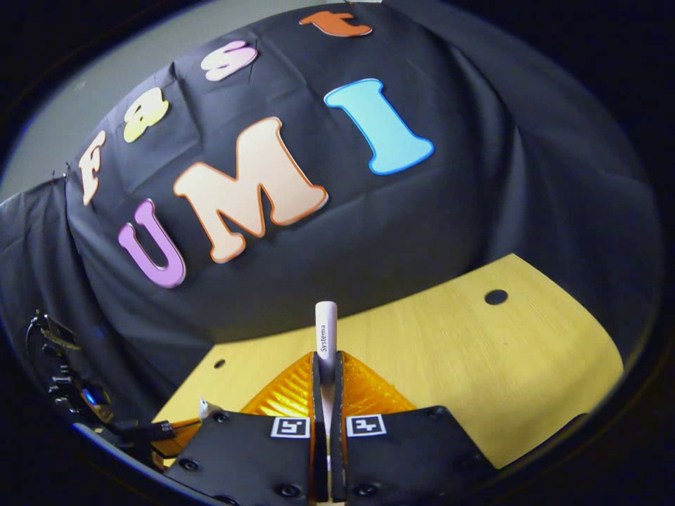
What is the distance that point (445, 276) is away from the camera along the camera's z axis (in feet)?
1.793

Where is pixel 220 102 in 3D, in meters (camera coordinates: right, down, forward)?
(-0.312, -0.474, 0.421)

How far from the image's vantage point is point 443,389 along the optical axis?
258 millimetres

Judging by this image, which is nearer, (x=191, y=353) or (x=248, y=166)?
(x=248, y=166)

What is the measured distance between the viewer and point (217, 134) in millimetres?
446

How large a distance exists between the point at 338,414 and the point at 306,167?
512mm

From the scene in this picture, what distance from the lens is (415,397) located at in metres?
0.270

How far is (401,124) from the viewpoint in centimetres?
43.8

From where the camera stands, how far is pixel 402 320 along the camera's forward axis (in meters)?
0.476

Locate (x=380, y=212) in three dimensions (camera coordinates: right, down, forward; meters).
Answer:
(0.098, -0.105, 0.501)

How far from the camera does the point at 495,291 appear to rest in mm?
398

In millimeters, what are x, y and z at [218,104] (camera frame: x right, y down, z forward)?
(-318, -470, 421)

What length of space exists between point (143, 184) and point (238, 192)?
33.5 cm

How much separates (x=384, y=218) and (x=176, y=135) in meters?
0.630

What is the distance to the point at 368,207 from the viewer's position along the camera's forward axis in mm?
500

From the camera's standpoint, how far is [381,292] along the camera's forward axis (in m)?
0.569

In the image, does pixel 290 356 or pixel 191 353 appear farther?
pixel 191 353

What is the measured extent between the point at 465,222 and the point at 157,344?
1.214 m

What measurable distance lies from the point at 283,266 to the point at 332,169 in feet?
0.960

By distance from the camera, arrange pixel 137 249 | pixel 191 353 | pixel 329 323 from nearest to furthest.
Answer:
pixel 329 323
pixel 137 249
pixel 191 353

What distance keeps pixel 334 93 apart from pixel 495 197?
1.685 feet

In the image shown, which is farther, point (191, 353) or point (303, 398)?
point (191, 353)

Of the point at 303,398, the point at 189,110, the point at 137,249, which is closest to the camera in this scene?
the point at 303,398
